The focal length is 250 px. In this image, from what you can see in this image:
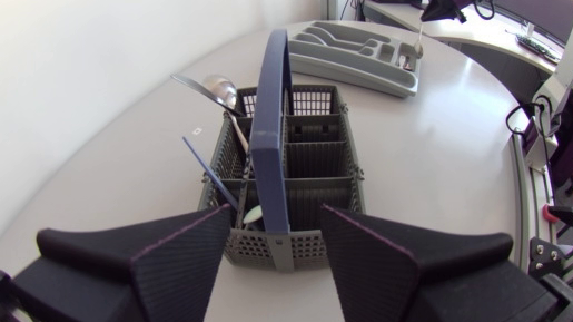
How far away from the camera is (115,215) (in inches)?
13.65

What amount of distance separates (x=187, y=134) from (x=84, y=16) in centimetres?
39.3

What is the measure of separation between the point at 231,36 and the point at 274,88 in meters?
0.778

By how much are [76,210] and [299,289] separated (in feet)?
1.397

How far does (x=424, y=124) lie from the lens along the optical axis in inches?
17.66

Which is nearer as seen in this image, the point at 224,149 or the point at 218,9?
the point at 224,149

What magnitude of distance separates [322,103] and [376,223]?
1.024 feet

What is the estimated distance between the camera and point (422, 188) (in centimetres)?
35.1

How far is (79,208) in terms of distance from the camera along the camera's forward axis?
354mm

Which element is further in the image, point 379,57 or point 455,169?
point 379,57

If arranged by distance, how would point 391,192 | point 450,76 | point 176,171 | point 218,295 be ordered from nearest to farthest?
point 218,295 < point 391,192 < point 176,171 < point 450,76

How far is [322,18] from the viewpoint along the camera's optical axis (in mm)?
933

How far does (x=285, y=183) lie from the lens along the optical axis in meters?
0.245

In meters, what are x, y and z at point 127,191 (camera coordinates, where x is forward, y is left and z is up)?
(0.382, 0.280, -0.058)

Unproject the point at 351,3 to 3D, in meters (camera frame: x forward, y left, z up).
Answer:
(1.318, -0.416, 0.967)

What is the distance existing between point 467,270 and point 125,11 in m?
0.716

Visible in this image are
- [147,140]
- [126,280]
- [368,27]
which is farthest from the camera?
[368,27]

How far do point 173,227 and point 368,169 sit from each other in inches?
14.08

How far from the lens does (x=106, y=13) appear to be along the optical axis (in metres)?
0.410

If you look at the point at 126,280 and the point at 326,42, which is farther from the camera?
the point at 326,42

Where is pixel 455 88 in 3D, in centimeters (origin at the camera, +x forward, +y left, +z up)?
(53.3, -44.6, 18.0)

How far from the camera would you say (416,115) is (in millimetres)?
468

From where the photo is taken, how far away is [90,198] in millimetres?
370
